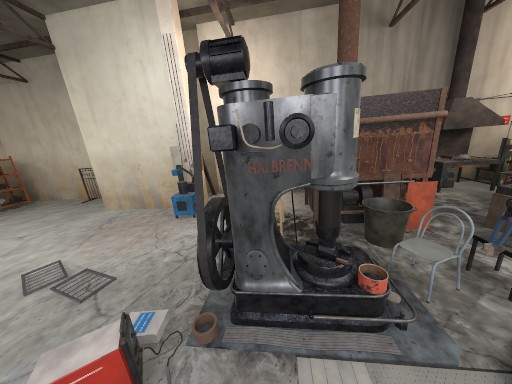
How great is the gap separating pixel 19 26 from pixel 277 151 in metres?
8.020

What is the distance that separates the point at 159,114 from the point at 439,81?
24.895 feet

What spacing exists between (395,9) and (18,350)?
9.036 meters

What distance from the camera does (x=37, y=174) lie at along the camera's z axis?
24.611 feet

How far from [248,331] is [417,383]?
4.179ft

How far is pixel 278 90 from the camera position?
18.359 ft

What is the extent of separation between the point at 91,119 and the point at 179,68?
2893mm

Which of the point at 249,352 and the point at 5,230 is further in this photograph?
the point at 5,230

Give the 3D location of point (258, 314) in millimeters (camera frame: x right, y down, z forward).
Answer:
(24, 1178, 1774)

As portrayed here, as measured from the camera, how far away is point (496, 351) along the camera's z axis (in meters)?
1.440

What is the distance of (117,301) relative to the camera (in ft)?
7.299

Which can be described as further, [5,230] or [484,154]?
[484,154]

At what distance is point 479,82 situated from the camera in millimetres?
4960

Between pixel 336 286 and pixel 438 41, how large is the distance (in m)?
7.020

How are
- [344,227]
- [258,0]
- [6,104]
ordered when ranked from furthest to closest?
[6,104] → [258,0] → [344,227]

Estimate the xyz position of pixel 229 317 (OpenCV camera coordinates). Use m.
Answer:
(-0.269, 1.275, 1.875)

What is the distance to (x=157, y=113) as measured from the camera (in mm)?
4740

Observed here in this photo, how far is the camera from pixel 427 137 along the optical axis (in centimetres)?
293.9

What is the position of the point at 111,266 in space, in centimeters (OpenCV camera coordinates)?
(-228.3, 117.7, 291.5)

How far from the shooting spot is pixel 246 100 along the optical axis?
4.642ft

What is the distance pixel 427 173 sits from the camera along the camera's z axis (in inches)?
120.58

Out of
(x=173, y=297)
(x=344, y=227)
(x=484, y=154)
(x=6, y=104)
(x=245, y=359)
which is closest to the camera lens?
(x=245, y=359)

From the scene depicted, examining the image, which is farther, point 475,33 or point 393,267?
point 475,33
